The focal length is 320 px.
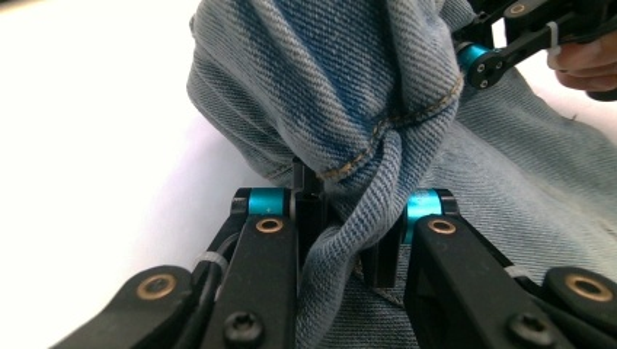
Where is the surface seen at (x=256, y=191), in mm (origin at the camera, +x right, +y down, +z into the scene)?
(-15, 5, 92)

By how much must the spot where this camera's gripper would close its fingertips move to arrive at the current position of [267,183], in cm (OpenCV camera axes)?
(-3.0, -0.3, 4.1)

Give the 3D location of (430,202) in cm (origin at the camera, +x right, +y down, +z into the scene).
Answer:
(3.3, 0.8, 8.6)

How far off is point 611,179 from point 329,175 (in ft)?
0.637

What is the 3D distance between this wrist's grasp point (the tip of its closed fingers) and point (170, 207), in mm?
77

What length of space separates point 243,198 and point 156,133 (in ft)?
0.334

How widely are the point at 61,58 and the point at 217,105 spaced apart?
16.8 centimetres

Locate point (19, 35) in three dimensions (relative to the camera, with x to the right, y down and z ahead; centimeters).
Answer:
(-18.6, -8.9, 20.2)

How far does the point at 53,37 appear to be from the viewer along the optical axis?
0.205m

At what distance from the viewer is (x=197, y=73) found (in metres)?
0.089

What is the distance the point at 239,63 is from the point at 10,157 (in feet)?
0.475

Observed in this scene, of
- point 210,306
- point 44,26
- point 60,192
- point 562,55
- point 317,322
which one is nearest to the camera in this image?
point 210,306

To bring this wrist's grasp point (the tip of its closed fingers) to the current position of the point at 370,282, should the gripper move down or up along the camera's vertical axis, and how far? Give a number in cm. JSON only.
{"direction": "down", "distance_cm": 2.4}

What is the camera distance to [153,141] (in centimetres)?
16.2

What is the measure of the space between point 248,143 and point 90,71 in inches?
6.08

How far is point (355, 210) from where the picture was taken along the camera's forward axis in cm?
7.3

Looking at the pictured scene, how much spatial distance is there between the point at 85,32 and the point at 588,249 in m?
0.310

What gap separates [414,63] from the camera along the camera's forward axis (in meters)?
0.067

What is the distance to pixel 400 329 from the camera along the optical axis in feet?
0.314

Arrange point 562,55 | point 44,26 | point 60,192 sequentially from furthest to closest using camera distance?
point 44,26
point 562,55
point 60,192

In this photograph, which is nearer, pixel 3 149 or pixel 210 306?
pixel 210 306

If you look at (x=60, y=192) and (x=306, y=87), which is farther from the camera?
(x=60, y=192)

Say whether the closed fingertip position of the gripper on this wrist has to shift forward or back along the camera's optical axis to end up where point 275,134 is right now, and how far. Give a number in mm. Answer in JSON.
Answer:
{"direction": "back", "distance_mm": 25}

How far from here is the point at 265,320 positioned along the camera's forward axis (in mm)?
50

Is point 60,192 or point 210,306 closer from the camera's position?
point 210,306

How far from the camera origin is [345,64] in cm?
6.8

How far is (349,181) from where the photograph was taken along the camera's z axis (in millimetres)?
76
